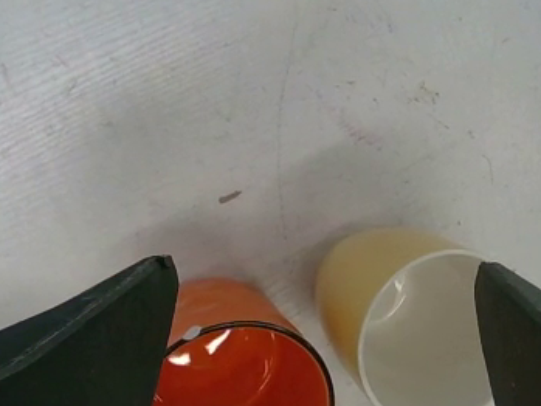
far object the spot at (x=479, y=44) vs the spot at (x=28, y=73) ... the spot at (x=479, y=44)
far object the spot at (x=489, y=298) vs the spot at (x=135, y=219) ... the spot at (x=135, y=219)
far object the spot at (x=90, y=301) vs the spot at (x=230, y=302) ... the spot at (x=230, y=302)
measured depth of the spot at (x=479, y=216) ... 359 mm
